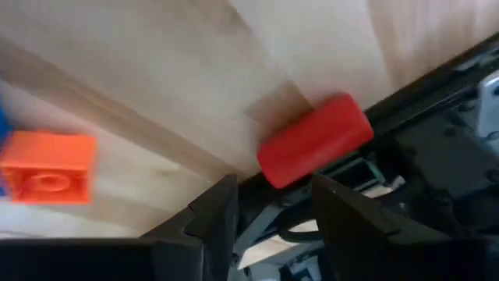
If the jaws kept going straight ahead, would they pass within 0.043 metres of the red block at pixel 312,140?
(A) Yes
(B) No
Answer: (A)
If the jaws kept going straight ahead, would they pass within 0.05 metres of the orange block at pixel 47,168?
(A) Yes
(B) No
Answer: (B)
What forward distance along the gripper's pointing direction separates the fingertips from the red block at pixel 312,140?
(A) 0.034 metres
(B) 0.051 metres
Answer: (A)
What's the camera depth reading for the orange block at pixel 47,168?
(A) 0.230 metres
(B) 0.108 metres
(C) 0.050 metres
Answer: (B)
